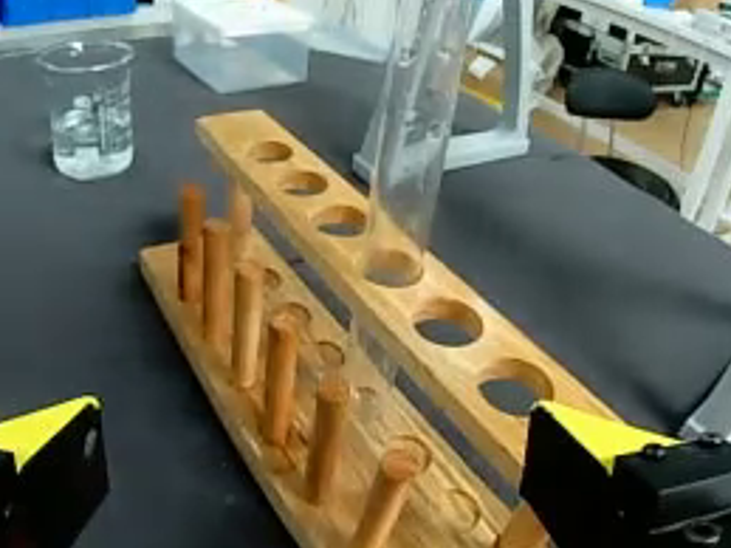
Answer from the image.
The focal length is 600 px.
Question: I'd like to know which is nearer the camera: pixel (492, 453) or pixel (297, 515).
Answer: pixel (492, 453)

Question: Verify: pixel (388, 402) has smaller depth from the camera than pixel (596, 94).
Answer: Yes.

Question: Tell me how far it is between pixel (215, 317) and pixel (388, 402). (Unit: centimetres) A rough figure will do. Just the number.
Answer: 8

